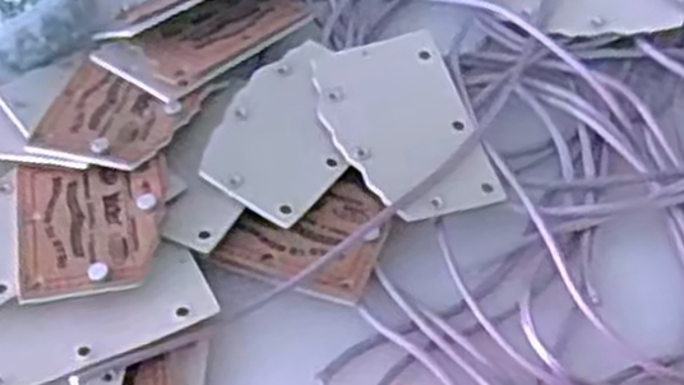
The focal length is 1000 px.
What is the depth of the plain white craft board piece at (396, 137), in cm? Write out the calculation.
Endpoints: (362, 45), (441, 216)
Physical size: about 7.4 cm
Apparent size = sqrt((441 - 362)^2 + (216 - 45)^2) = 188 px
Depth = focal length * physical size / apparent size = 1000 * 7.4 / 188 = 39.4 cm
